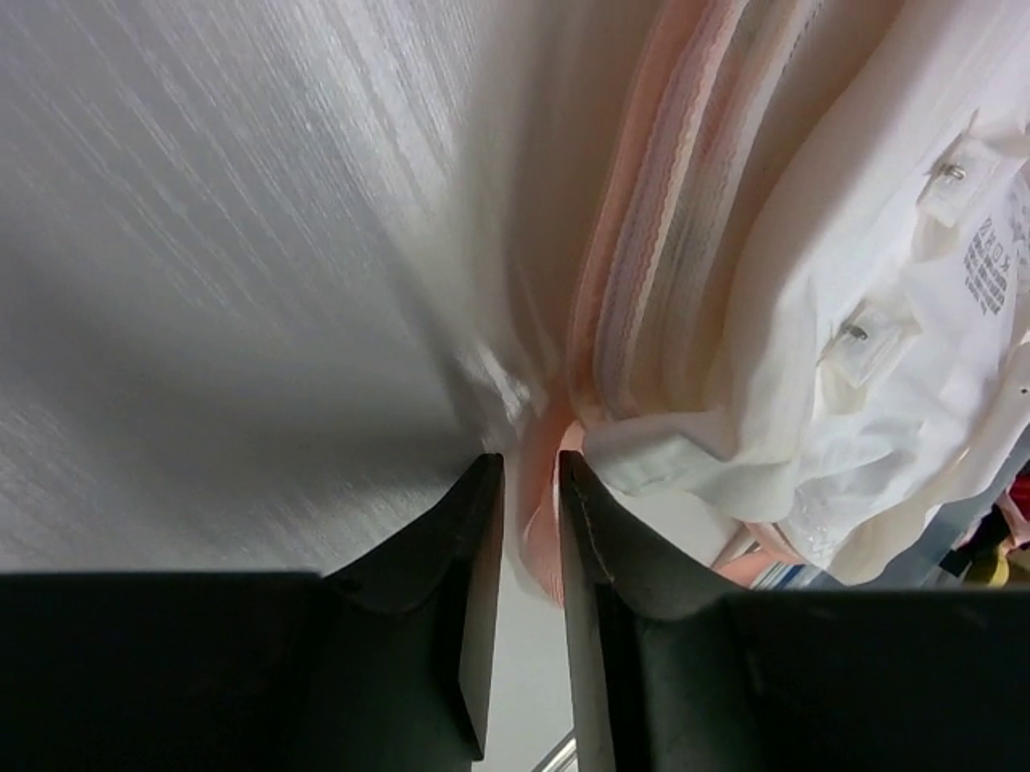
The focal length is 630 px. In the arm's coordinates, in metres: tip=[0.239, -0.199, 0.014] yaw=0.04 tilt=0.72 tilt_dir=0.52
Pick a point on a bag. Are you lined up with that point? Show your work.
Bag: at (795, 353)
Going straight down, the gripper lands at: (514, 457)
Error right in the picture ≈ 0.020 m
Error up in the picture ≈ 0.045 m
Picture right, in the arm's axes = (cos(yaw), sin(yaw)) = (cos(0.04), sin(0.04)) = (0.999, 0.040)
Picture up, in the arm's axes = (-sin(yaw), cos(yaw)) = (-0.040, 0.999)
Move = error right * picture right + error up * picture up = 0.020 * (0.999, 0.040) + 0.045 * (-0.040, 0.999) = (0.018, 0.046) m
Goal = tip + move = (0.239, -0.199) + (0.018, 0.046) = (0.257, -0.153) m
Distance to move = sqrt(0.018^2 + 0.046^2) = 0.049 m
Lined up (within 0.02 m)? 0.049 >= 0.02, so no
